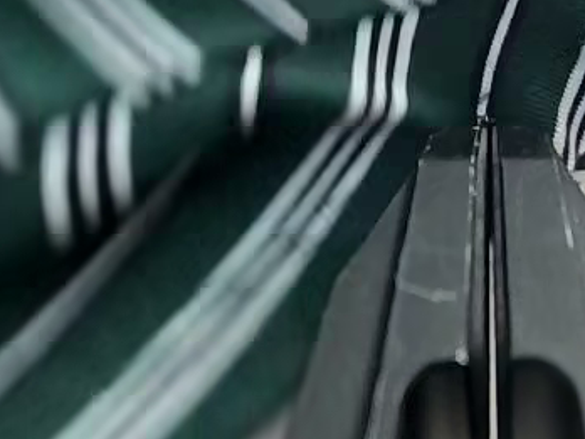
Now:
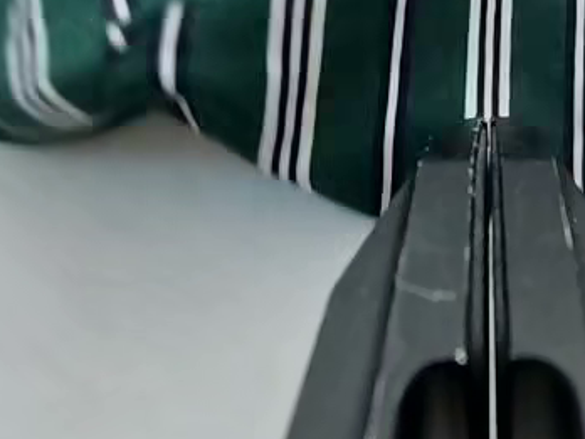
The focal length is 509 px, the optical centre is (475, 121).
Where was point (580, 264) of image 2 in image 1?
on the gripper
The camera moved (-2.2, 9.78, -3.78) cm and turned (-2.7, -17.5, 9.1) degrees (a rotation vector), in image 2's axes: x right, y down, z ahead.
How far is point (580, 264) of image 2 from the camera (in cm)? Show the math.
Same point in image 1: it moves with the camera, so can't triangulate
Estimated depth: about 6.1 cm
